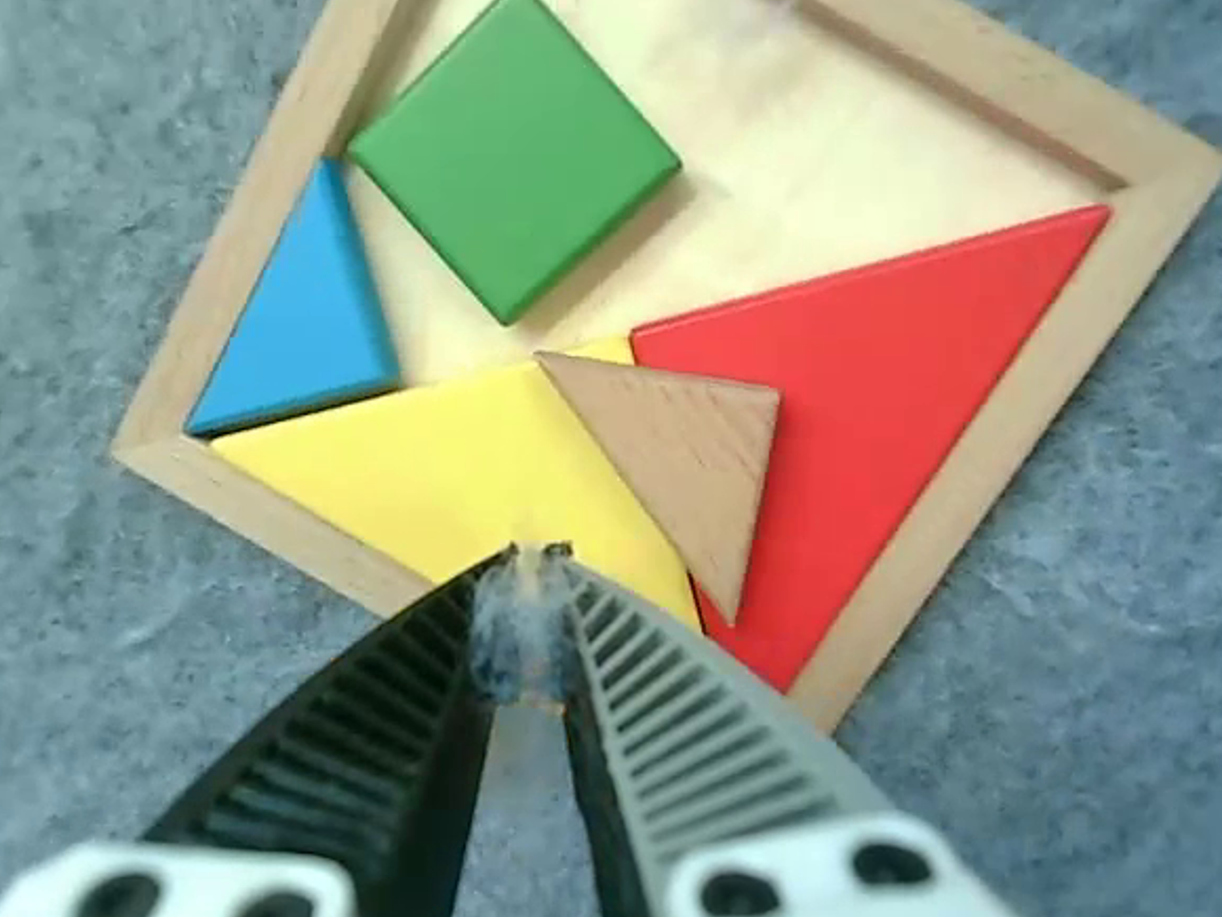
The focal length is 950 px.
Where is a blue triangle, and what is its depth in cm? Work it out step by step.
Location: (310, 344)
Opposite edges: (254, 293), (397, 364)
Apparent size = √((397 - 254)² + (364 - 293)²) = 160 px
True size ≈ 2.4 cm
Distance from the camera = focal length × true size / apparent size = 950 × 2.4 / 160 = 14.2 cm
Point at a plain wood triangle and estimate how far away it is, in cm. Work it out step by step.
Location: (685, 439)
Opposite edges: (633, 489), (771, 388)
Apparent size = √((771 - 633)² + (489 - 388)²) = 171 px
True size ≈ 2.5 cm
Distance from the camera = focal length × true size / apparent size = 950 × 2.5 / 171 = 13.9 cm
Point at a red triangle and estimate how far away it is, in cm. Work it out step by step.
Location: (883, 355)
Opposite edges: (729, 301), (946, 450)
Apparent size = √((946 - 729)² + (450 - 301)²) = 263 px
True size ≈ 3.8 cm
Distance from the camera = focal length × true size / apparent size = 950 × 3.8 / 263 = 13.7 cm
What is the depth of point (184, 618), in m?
0.17
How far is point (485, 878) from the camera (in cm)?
16.5
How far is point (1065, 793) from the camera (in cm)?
14.8
